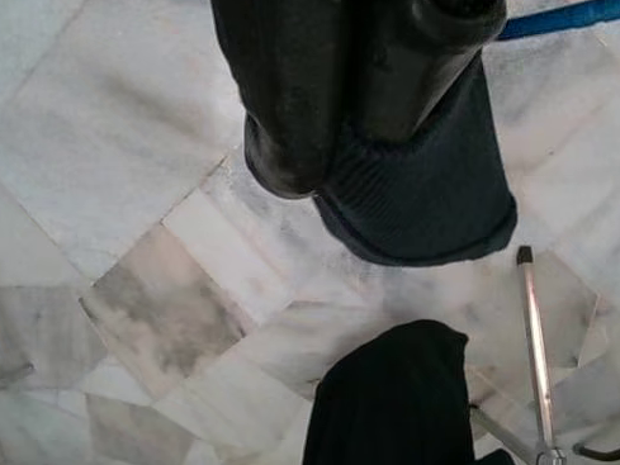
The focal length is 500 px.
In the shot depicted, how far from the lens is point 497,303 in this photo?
3.248ft

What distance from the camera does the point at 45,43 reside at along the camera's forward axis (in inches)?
31.39

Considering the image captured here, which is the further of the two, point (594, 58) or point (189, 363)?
point (189, 363)

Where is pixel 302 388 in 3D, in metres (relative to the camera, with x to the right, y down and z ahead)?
(-0.016, 0.347, 1.145)

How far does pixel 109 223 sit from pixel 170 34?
0.369m

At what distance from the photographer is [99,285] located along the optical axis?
1029mm

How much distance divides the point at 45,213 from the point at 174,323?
0.327 meters

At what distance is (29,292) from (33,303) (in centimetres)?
3.0

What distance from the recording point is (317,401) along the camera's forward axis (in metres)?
0.890

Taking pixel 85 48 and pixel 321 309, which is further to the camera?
pixel 321 309

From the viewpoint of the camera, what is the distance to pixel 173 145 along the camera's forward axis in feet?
2.853

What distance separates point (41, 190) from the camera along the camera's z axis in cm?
92.9

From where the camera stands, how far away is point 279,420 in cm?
121.1

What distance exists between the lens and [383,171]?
8.8 cm

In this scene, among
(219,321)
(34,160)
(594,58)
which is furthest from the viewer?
(219,321)

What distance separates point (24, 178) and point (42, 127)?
4.34 inches

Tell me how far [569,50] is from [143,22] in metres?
0.645

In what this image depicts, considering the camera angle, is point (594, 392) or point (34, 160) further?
point (594, 392)

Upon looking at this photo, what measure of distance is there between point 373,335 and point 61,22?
0.776 m

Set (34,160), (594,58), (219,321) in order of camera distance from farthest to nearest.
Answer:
(219,321), (34,160), (594,58)

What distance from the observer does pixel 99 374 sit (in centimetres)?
116.8

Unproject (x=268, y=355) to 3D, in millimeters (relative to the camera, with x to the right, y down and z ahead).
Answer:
(-88, 262, 1099)

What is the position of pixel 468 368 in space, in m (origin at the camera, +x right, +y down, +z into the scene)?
(0.335, 0.286, 1.075)
